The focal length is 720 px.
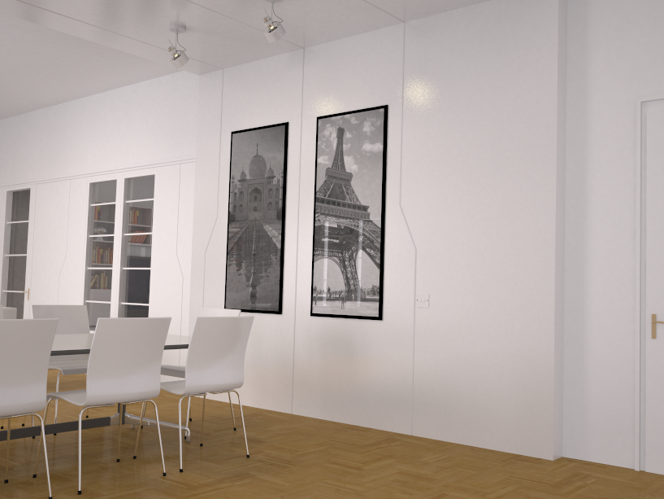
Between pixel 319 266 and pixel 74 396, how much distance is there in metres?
2.68

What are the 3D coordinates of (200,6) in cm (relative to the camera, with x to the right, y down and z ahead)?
(-104, -192, 575)

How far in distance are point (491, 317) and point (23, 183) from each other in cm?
757

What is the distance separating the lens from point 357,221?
6082 mm

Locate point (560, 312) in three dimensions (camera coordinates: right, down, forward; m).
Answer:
(1.60, 0.44, 4.99)

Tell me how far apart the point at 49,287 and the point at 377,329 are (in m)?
5.55

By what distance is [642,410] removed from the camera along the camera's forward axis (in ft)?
15.3

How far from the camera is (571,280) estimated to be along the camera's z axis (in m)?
5.03

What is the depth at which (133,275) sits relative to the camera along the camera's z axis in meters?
8.50

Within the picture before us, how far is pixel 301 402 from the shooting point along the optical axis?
639 centimetres

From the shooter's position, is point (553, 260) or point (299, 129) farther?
point (299, 129)

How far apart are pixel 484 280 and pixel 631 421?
1.37 meters

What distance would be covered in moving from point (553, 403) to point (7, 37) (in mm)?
6111

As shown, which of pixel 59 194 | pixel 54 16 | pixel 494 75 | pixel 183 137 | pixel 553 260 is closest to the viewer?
pixel 553 260

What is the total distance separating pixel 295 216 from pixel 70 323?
6.94ft

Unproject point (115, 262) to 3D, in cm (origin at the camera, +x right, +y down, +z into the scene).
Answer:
(-258, 16, 868)

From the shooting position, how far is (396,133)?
590 cm

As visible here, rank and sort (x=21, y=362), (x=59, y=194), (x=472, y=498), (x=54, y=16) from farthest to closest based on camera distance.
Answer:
(x=59, y=194)
(x=54, y=16)
(x=472, y=498)
(x=21, y=362)

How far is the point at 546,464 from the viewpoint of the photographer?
4.75m

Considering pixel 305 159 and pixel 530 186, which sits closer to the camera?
pixel 530 186

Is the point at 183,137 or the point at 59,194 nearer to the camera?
the point at 183,137

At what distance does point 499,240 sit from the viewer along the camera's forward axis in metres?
5.23

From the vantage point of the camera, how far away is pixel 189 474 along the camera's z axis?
4.30m
